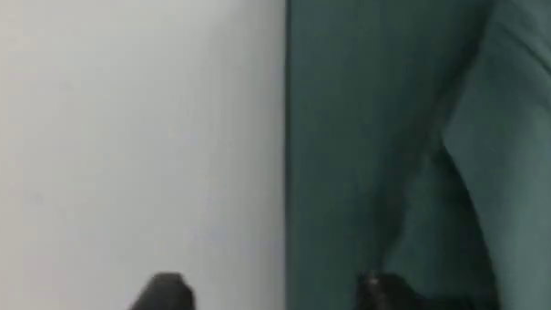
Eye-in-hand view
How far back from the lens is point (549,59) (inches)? 7.3 inches
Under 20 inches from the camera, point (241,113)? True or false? true
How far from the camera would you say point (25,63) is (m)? 0.209 meters
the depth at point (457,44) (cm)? 19.9 centimeters
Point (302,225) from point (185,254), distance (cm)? 3.1 centimeters
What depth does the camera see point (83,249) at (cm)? 21.4 centimeters
